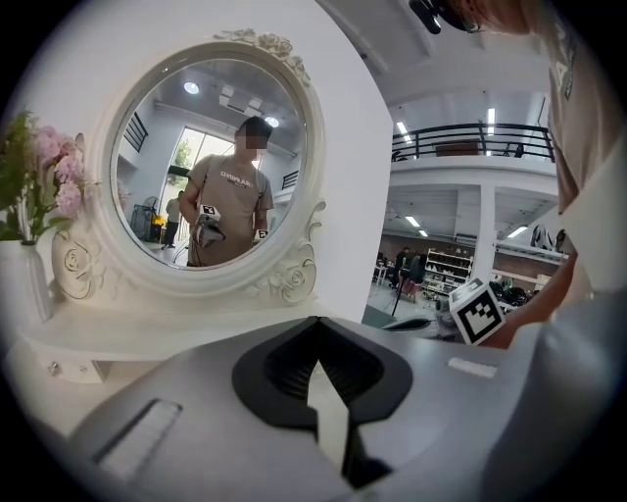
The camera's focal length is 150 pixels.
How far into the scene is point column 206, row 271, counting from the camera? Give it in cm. Point column 206, row 271 sits about 25 cm away.
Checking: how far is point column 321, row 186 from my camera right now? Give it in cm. 42 cm.
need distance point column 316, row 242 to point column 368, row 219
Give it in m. Best guess: 0.36 m.
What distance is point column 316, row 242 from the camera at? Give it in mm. It's roughly 441 mm from the lens.
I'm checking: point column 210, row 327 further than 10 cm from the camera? Yes
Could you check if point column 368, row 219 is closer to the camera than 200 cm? Yes
